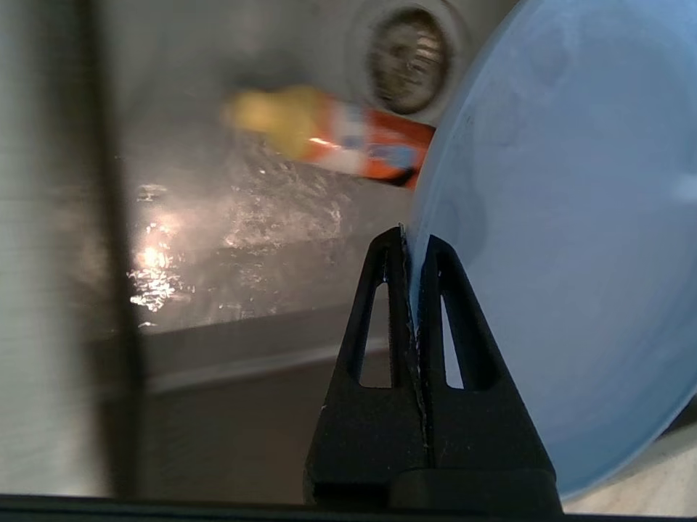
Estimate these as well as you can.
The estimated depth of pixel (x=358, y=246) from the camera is 44.0 centimetres.
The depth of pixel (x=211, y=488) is 30.8 centimetres.
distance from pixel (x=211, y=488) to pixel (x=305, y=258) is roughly 19.6 centimetres
